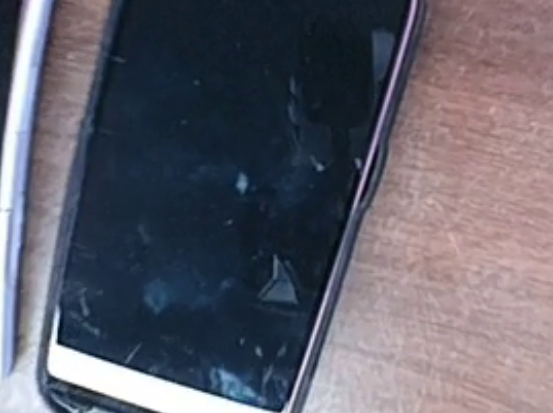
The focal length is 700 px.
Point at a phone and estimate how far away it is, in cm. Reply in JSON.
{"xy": [262, 35], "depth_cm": 16.7}
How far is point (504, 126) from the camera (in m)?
0.18
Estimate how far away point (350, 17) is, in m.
0.16
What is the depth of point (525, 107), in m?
0.18
